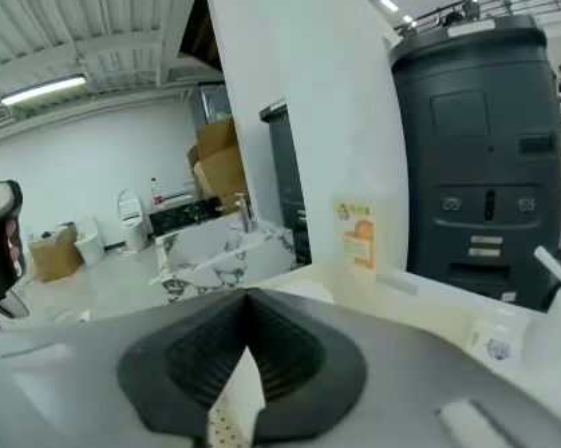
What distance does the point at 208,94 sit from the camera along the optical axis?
184.5 cm

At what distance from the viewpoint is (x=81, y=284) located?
2.017m

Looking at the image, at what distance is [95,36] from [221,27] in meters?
1.899

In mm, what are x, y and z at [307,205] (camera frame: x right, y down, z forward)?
(82, -56, 619)

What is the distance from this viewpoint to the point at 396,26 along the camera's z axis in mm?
3908

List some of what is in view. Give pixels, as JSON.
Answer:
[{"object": "dotted towel", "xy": [228, 443]}]

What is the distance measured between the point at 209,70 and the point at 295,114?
3.544 meters

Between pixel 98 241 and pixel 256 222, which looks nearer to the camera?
pixel 256 222

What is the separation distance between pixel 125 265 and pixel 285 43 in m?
3.435

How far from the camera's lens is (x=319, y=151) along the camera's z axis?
1.652ft

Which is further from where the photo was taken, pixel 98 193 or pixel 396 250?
pixel 98 193

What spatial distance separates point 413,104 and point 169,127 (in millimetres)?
4094

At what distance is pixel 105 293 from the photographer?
1.884m

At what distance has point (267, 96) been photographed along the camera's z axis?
4.183 feet

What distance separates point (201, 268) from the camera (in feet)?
1.940

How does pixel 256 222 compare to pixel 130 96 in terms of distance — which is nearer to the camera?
pixel 256 222

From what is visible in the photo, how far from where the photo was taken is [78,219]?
8.432 ft

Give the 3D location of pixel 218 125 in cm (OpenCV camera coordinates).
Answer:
(-41.7, -68.5, 124.4)
